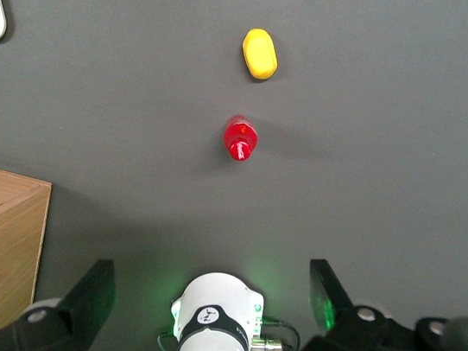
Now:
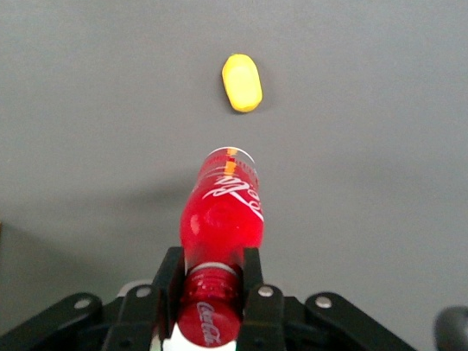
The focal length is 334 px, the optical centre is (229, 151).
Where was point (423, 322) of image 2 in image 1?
[429, 276]
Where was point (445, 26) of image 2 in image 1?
[435, 0]
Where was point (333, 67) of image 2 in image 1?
[338, 39]
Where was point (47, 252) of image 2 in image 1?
[91, 210]
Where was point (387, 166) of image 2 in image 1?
[389, 127]
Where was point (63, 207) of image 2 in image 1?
[105, 169]
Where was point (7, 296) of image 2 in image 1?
[56, 250]
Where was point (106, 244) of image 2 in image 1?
[142, 201]
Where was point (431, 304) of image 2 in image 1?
[436, 258]
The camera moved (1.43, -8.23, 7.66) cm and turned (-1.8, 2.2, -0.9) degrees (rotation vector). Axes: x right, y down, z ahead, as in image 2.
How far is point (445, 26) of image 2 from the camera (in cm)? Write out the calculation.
Match in image 1: (435, 0)
Lens distortion: small
Without the rotation = (435, 0) rotated by (1.8, -2.2, 0.9) degrees = (423, -6)
Disparity in y = -6 - 26 = -32 px
Pixels from centre = -6 - 151 = -157 px
Depth = (focal length * move down - pixels from centre * move ahead) / disparity = (334 * (-8.23) - (-157) * 7.66) / (-32) = (-2748.82 - (-1202.62)) / (-32) = -1546.2 / (-32) = 48.3 cm
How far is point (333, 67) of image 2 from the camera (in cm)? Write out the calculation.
Match in image 1: (338, 39)
Lens distortion: small
Without the rotation = (338, 39) rotated by (1.8, -2.2, 0.9) degrees = (327, 30)
Disparity in y = 30 - 67 = -37 px
Pixels from centre = 30 - 151 = -121 px
Depth = (focal length * move down - pixels from centre * move ahead) / disparity = (334 * (-8.23) - (-121) * 7.66) / (-37) = (-2748.82 - (-926.86)) / (-37) = -1821.96 / (-37) = 49.2 cm
